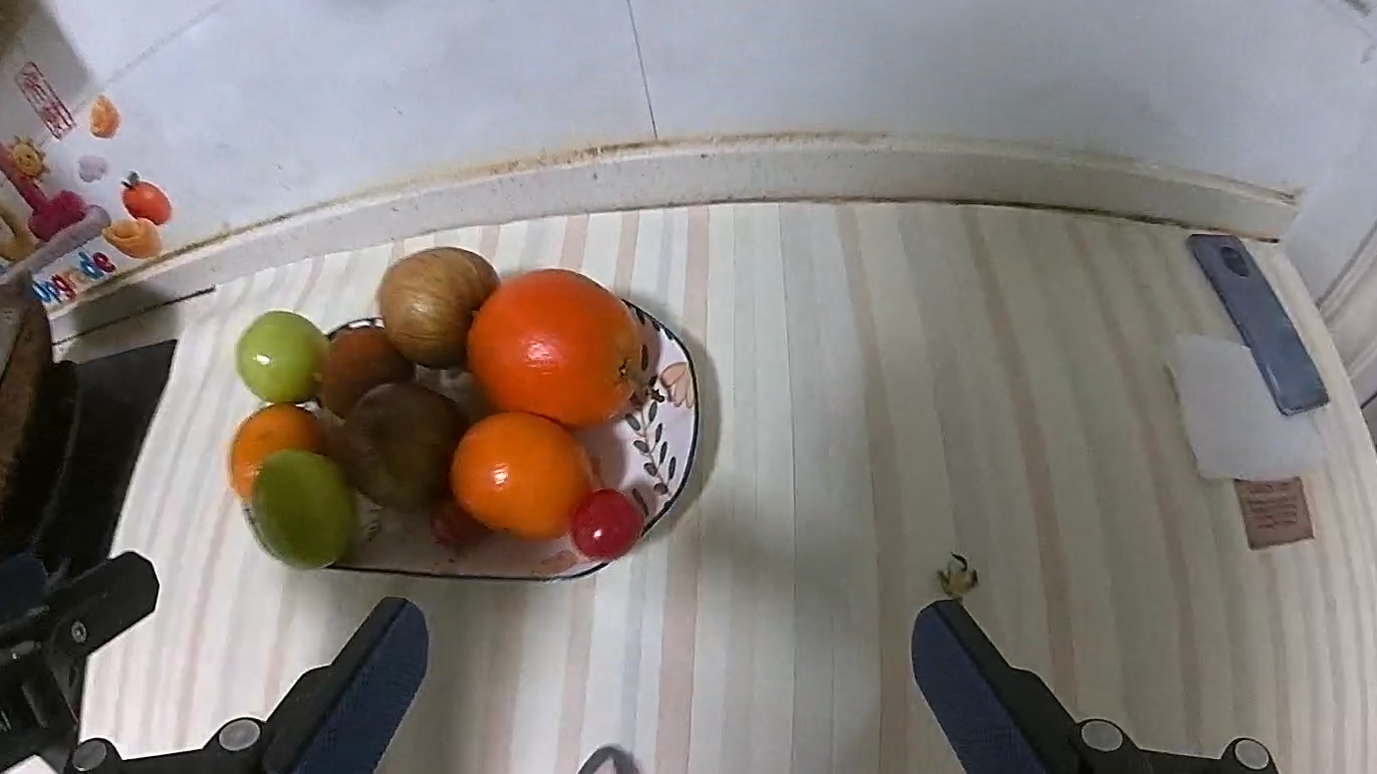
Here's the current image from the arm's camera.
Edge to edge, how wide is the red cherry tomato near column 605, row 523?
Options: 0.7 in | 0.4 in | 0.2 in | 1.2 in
1.2 in
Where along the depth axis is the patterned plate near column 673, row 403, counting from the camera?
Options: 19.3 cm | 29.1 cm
29.1 cm
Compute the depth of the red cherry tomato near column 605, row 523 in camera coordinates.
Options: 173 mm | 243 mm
243 mm
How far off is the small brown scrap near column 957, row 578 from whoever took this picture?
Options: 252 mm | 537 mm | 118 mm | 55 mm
252 mm
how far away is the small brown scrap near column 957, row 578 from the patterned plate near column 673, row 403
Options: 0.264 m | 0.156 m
0.156 m
